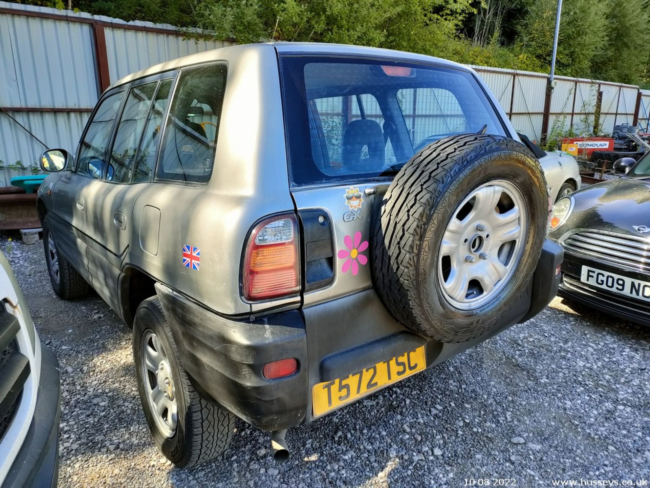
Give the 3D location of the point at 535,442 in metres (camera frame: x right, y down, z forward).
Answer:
(1.03, 0.97, 2.26)

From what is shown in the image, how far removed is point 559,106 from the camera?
16234 millimetres

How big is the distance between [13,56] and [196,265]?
6.75m

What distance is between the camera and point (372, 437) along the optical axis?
2.32 metres

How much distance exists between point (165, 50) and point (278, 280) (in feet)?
24.5

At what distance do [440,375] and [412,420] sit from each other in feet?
1.62

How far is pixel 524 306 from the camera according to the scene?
2.39 metres

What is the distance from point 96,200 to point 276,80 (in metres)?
1.52

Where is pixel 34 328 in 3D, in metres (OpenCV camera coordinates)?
(-1.13, 0.33, 1.80)

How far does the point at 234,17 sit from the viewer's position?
7301 millimetres

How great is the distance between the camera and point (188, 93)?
2096 mm

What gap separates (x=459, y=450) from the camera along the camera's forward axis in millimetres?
2221

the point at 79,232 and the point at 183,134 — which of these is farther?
the point at 79,232

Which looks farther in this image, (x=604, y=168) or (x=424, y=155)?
(x=604, y=168)

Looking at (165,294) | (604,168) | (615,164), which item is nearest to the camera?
(165,294)

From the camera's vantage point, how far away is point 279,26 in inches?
312

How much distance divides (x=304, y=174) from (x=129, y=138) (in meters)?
1.36

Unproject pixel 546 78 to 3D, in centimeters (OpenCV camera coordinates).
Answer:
(721, -540, 1507)

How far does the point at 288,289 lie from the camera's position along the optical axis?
1.66 m

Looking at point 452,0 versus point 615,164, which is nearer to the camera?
point 615,164

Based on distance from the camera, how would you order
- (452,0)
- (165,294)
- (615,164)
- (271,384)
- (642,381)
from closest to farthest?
(271,384) < (165,294) < (642,381) < (615,164) < (452,0)

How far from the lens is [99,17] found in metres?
7.05

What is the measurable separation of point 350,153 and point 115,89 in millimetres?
1952
